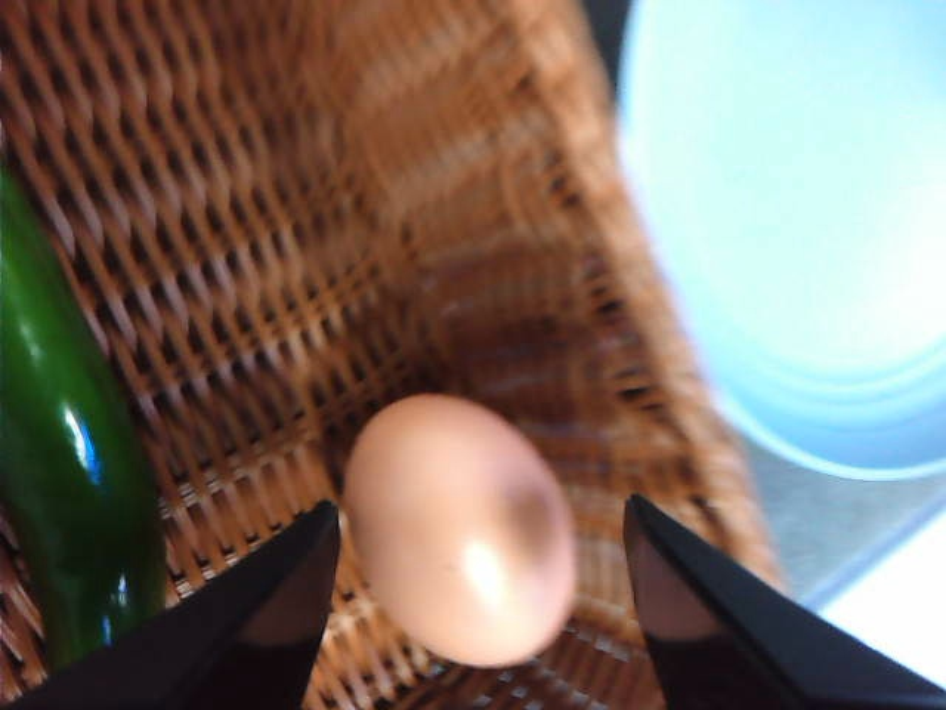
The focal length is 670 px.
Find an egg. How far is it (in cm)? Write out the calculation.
Position in the image: (460, 527)
Edges: (415, 396), (510, 665)
Size in pixels = sqrt((510 - 415)^2 + (665 - 396)^2) = 285 px
Real size: about 5.8 cm
Distance = focal length * real size / size in pixels = 670 * 5.8 / 285 = 13.6 cm
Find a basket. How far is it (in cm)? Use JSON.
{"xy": [368, 222], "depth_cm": 15.6}
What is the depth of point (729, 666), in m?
0.083
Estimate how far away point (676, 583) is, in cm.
9.8
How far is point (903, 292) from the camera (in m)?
0.243
